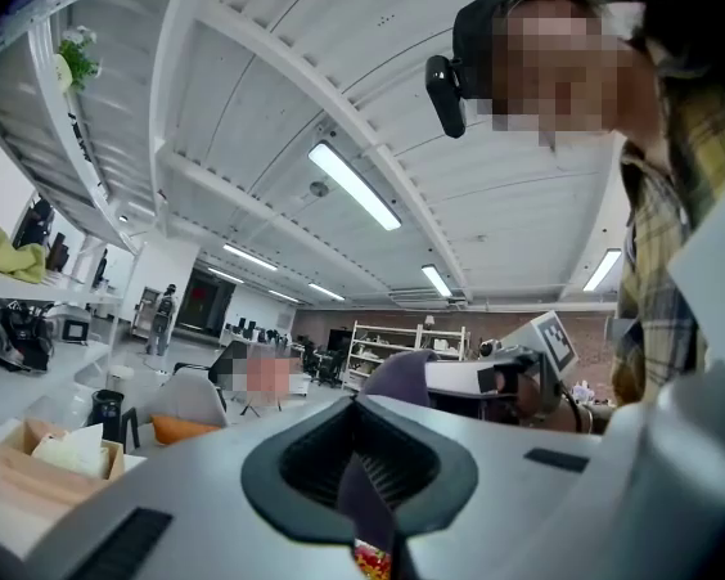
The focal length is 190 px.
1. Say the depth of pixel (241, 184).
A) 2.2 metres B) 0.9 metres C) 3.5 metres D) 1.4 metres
A)
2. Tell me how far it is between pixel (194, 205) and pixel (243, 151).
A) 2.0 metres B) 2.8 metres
A)
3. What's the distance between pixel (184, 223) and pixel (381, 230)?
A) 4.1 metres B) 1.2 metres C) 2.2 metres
A)
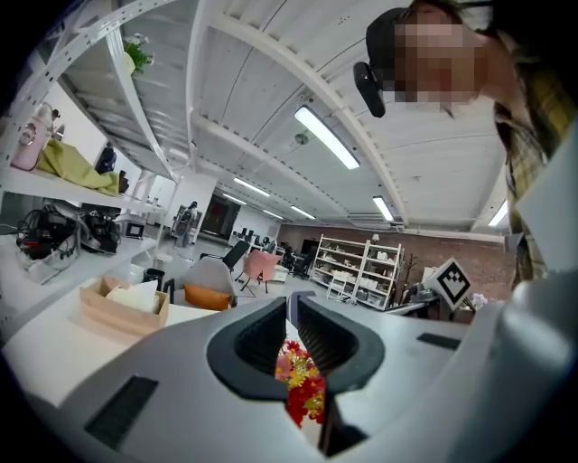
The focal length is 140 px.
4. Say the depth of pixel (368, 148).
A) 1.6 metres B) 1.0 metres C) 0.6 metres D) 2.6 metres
A)
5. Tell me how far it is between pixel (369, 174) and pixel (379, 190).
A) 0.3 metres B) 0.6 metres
B)
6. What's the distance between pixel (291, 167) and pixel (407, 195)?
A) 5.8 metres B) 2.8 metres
B)
